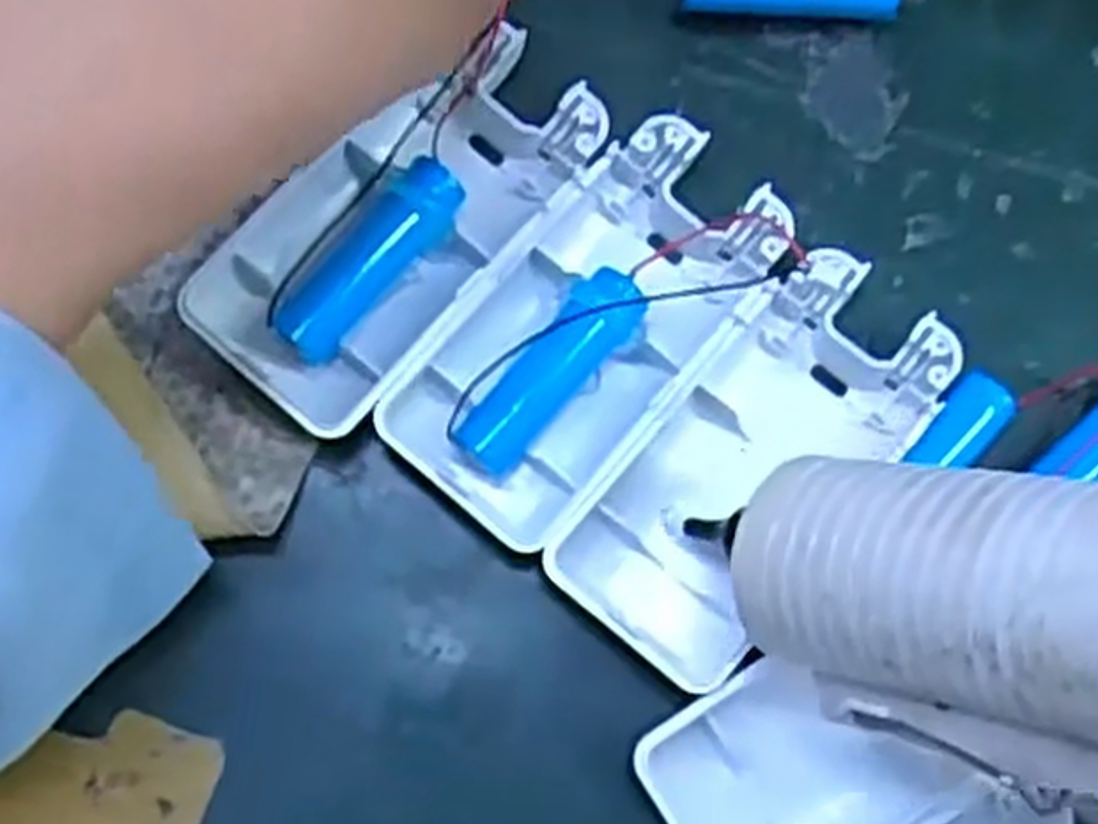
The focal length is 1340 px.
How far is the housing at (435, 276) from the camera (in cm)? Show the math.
Edges: (527, 30), (220, 354)
Actual span ≈ 9.4 cm
Span in the image = √((527 − 220)² + (354 − 30)²) = 446 px
Distance = focal length × actual span / span in the image = 1340 × 9.4 / 446 = 28.2 cm
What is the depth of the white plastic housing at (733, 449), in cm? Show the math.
Edges: (935, 313), (643, 657)
Actual span ≈ 9.5 cm
Span in the image = √((935 − 643)² + (657 − 313)²) = 451 px
Distance = focal length × actual span / span in the image = 1340 × 9.5 / 451 = 28.2 cm
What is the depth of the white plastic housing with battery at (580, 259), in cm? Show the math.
Edges: (766, 191), (465, 515)
Actual span ≈ 9.3 cm
Span in the image = √((766 − 465)² + (515 − 191)²) = 442 px
Distance = focal length × actual span / span in the image = 1340 × 9.3 / 442 = 28.2 cm
